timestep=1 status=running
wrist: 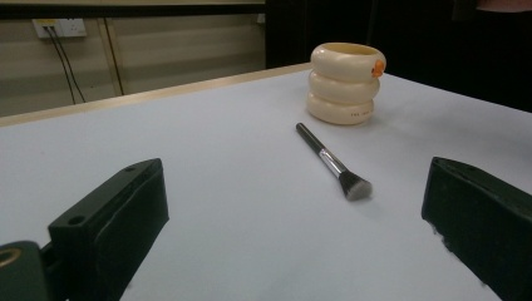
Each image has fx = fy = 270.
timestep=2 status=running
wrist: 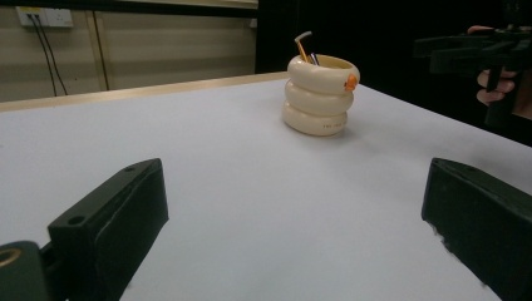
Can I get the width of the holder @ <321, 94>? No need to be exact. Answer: 10 centimeters
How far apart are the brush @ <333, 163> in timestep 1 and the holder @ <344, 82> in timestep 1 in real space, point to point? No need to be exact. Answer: 13 centimeters
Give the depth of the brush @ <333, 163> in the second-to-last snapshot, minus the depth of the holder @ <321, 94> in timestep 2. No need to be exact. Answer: -7 centimeters
